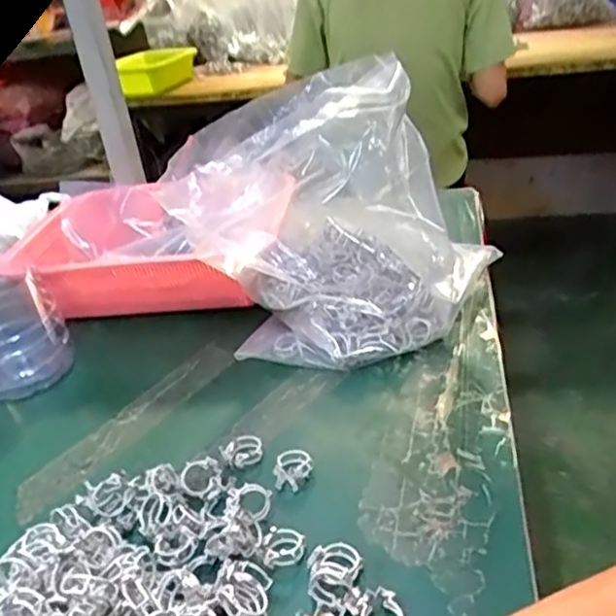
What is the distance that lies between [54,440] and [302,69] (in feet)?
3.12

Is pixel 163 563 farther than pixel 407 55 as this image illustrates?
No

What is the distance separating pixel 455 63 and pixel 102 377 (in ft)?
2.71

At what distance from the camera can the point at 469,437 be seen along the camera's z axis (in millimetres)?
472

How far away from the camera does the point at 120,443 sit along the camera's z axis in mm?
520

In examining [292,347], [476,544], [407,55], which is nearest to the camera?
[476,544]

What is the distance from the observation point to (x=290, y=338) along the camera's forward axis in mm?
591

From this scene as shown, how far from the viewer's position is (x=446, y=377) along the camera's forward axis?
1.754 ft

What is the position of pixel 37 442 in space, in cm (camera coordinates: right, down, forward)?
(-23.9, 11.9, 57.4)

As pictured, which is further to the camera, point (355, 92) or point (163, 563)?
point (355, 92)

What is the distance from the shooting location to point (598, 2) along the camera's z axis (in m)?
1.15

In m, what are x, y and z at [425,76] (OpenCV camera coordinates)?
(0.212, -0.420, 1.177)

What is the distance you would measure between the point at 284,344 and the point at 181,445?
136mm

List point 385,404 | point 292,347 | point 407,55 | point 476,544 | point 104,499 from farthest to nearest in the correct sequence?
point 407,55 → point 292,347 → point 385,404 → point 104,499 → point 476,544

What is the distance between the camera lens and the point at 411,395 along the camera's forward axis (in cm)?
52.3

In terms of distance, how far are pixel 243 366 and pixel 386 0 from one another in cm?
79.2

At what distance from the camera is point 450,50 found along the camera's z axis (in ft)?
3.63

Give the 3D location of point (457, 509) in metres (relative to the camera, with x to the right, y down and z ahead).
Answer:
(0.096, 0.130, 0.418)

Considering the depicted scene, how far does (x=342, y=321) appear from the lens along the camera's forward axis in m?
0.56

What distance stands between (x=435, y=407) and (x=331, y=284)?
14.8 centimetres

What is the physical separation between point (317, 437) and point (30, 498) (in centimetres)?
21.9

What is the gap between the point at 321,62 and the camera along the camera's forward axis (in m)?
1.23

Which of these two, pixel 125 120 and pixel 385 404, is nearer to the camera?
pixel 385 404
